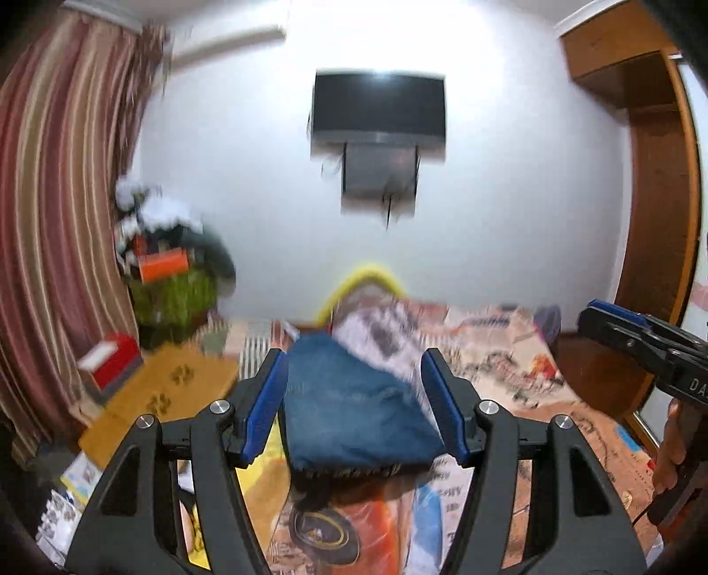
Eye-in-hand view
Q: Let me know how far beyond the jeans at column 354, row 407 the television at column 379, row 109 sits along the viewing direction. No need to be exact. Use a full sentence.
A: The camera's distance to the television at column 379, row 109 is greater than its distance to the jeans at column 354, row 407 by 0.8 m.
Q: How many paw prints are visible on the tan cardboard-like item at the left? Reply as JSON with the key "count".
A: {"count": 2}
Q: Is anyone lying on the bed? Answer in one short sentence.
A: No, nobody is lying on the bed.
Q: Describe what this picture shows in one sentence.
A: A gripper with two dark, blue-padded jaws is held over a colourful printed bedspread with folded dark blue fabric on it, in a cluttered room with striped curtains and a screen mounted on a pale wall.
Q: From where this photo was taken, how far away is the printed bedspread at column 509, row 354? No need to be exact. Use a full sentence.
A: The printed bedspread at column 509, row 354 appears at a camera distance of 0.8 m.
Q: Compared with the spot at pixel column 537, row 453, is the spot at pixel column 236, row 189 closer to the camera?
A: No
